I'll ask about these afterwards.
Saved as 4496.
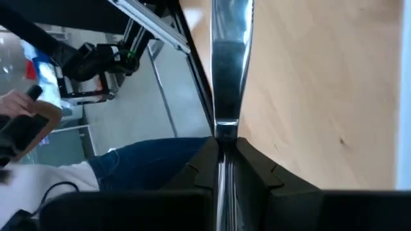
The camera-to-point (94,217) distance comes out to 0.035 metres.
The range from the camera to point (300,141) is 0.210 metres.
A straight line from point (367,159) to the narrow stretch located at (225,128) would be 0.143 metres long.
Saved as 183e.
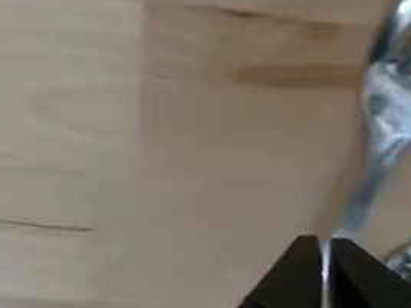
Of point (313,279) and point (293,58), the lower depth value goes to point (313,279).
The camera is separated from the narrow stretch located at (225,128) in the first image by 0.098 metres.
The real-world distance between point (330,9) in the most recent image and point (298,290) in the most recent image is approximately 0.080 metres.
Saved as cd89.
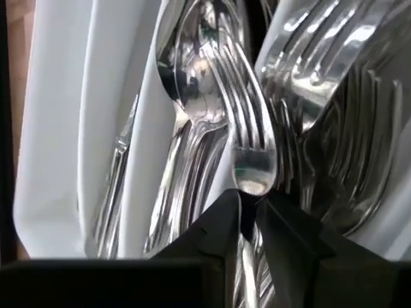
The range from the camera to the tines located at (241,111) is 0.097 metres.
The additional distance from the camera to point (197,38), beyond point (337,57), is 0.026 metres.
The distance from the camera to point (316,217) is 0.101 metres.
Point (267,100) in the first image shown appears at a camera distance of 0.233 metres.
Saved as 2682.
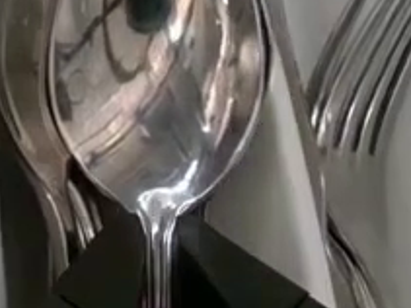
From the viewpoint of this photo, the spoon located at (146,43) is 0.108 metres away.
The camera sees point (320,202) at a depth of 0.130 metres.
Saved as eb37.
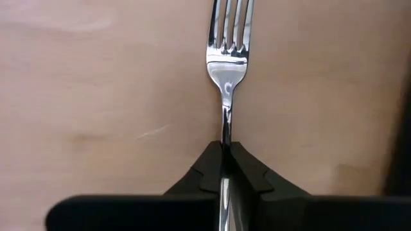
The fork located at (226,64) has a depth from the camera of 0.104 metres.
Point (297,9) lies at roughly 0.106 metres from the camera.
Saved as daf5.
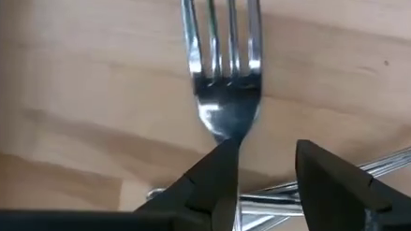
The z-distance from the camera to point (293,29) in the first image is 0.197 metres.
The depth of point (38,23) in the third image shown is 0.200 metres.
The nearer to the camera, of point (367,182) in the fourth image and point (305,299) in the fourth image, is point (305,299) in the fourth image.
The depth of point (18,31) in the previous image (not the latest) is 0.095 metres.
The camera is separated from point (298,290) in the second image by 0.073 metres.
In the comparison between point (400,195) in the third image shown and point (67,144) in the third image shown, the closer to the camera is point (400,195) in the third image shown.
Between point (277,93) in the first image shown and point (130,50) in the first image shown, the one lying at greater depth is point (130,50) in the first image shown.
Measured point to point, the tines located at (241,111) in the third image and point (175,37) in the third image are 0.044 metres apart.
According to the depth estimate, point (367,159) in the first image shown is 0.167 metres from the camera.
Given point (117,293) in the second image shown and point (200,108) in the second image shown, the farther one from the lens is point (117,293) in the second image shown.
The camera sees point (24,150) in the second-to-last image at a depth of 0.102 metres.
